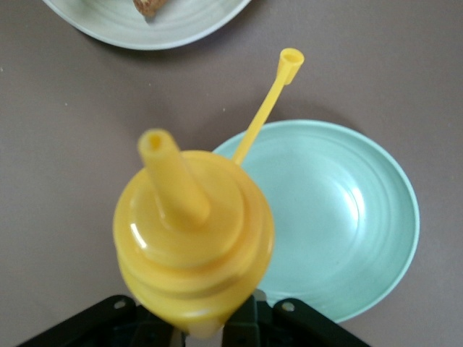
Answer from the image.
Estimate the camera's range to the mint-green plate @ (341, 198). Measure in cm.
About 24.5 cm
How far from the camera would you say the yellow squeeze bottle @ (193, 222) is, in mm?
About 77 mm
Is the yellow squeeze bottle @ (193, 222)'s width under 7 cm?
Yes
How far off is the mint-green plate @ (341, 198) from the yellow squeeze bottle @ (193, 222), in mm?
About 199 mm
